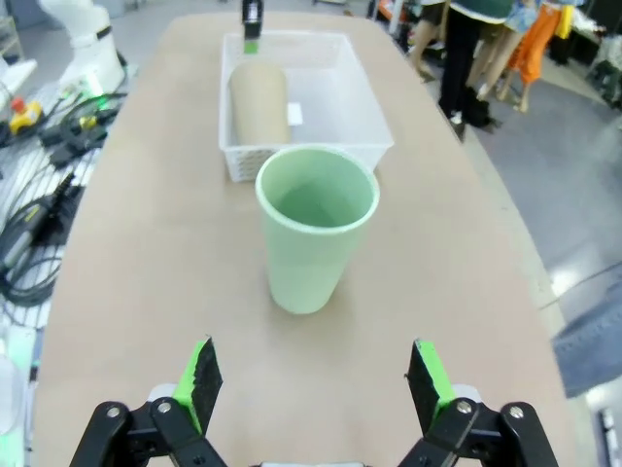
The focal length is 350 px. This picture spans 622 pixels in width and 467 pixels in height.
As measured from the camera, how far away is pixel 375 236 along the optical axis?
0.43m

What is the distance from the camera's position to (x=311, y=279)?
0.28 meters

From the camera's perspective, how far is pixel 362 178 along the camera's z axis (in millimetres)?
261

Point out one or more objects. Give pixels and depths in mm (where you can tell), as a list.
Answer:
- green cup (315,229)
- basket (374,141): 459 mm

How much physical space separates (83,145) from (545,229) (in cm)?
210.4

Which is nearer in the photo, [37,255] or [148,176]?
[148,176]

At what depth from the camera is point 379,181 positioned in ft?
1.58

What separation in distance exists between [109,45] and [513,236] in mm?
1867

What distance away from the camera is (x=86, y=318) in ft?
1.06

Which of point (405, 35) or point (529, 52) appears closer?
point (529, 52)

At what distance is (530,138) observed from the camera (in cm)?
222.3

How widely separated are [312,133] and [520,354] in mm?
426

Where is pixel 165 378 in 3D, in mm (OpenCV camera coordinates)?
(-141, 129, 304)

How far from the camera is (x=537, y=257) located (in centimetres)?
155.8

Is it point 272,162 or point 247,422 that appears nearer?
point 272,162

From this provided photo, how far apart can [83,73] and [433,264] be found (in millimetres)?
900

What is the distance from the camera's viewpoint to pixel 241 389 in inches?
12.18

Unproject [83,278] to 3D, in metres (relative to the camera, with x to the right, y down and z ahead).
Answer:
(-0.266, 0.038, 0.349)
